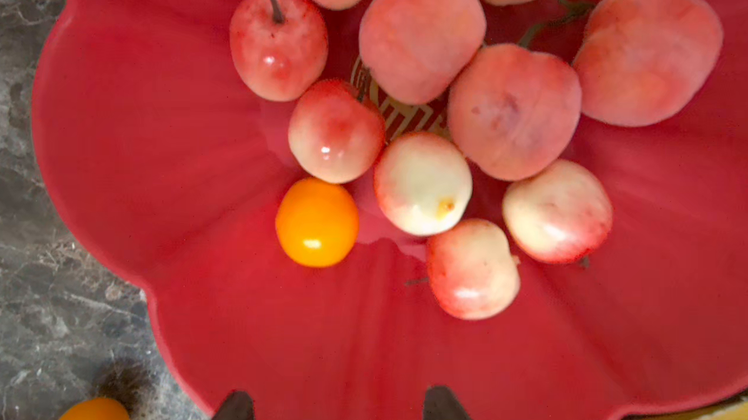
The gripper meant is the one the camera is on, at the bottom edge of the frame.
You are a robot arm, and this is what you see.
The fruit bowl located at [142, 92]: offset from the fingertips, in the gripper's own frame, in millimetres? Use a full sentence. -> The TCP reaches the fruit bowl located at [142, 92] after a tool-frame translation of 71 mm to the left, 53 mm up and 76 mm forward.
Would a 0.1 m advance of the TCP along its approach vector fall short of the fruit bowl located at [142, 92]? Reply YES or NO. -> NO.
